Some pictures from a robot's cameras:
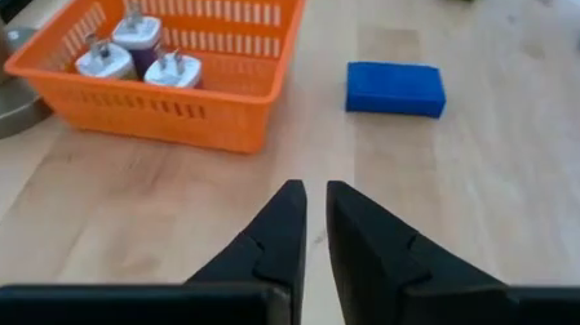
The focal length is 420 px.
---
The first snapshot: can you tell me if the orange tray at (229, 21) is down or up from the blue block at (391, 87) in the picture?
up
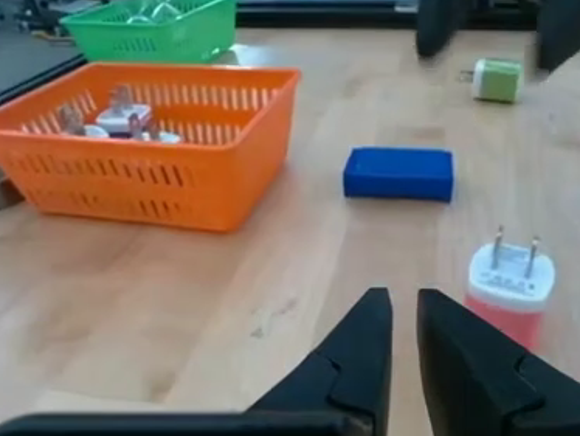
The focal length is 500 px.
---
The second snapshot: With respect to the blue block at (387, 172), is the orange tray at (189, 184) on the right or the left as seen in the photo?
left
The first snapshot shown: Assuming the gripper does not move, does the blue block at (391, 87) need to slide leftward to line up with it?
yes
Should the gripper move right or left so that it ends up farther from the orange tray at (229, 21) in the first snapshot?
right
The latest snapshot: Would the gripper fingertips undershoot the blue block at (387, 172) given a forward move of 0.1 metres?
yes
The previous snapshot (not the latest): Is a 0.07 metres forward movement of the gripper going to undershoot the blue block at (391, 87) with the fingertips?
yes
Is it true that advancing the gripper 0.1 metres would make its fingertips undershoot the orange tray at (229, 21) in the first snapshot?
yes
